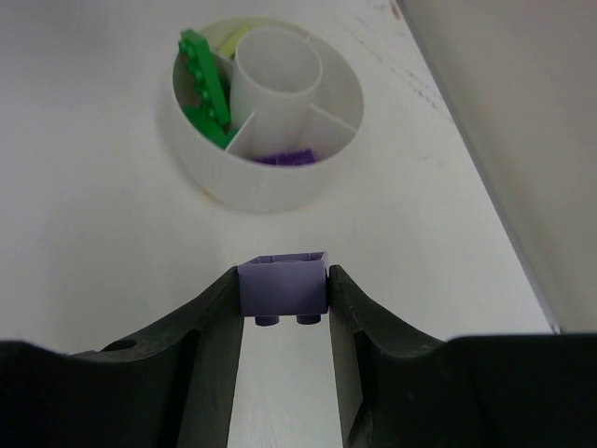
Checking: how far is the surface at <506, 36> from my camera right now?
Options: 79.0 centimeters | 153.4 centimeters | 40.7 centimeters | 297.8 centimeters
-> 40.7 centimeters
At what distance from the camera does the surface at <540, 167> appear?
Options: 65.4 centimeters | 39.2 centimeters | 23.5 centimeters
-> 39.2 centimeters
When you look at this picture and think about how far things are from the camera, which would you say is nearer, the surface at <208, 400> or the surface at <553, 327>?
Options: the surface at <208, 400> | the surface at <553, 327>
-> the surface at <208, 400>
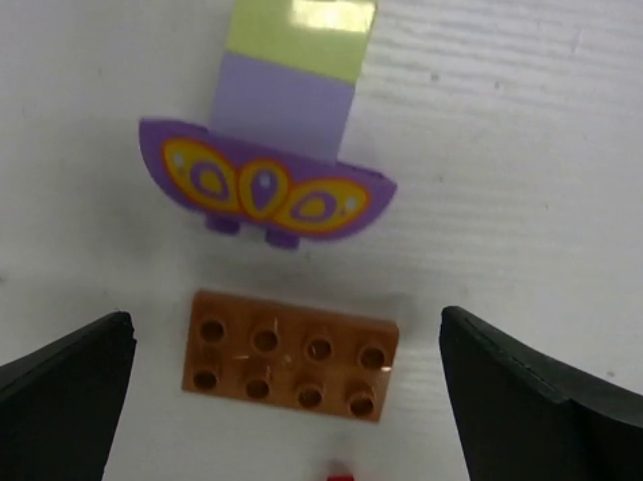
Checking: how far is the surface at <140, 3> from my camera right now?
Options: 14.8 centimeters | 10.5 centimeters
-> 14.8 centimeters
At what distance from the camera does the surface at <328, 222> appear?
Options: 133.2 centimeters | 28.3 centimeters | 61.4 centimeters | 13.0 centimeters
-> 13.0 centimeters
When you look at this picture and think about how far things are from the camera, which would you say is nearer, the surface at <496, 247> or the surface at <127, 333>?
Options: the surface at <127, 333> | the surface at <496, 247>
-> the surface at <127, 333>
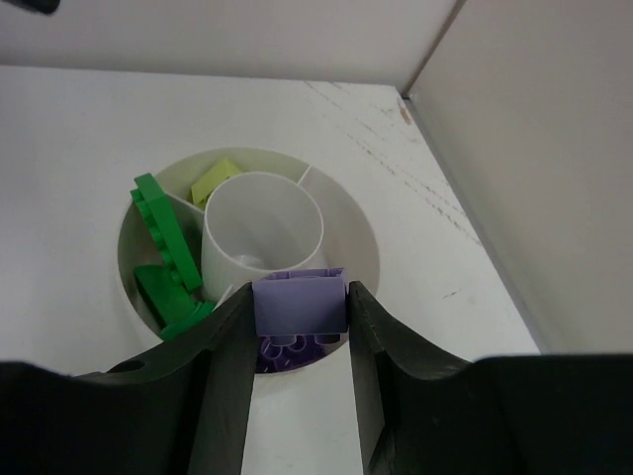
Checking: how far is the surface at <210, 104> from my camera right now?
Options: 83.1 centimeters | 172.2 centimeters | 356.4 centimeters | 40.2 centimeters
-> 40.2 centimeters
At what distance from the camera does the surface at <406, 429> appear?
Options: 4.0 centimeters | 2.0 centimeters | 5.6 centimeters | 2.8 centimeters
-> 5.6 centimeters
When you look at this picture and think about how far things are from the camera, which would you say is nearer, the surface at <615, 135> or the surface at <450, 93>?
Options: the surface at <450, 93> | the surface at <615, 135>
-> the surface at <615, 135>
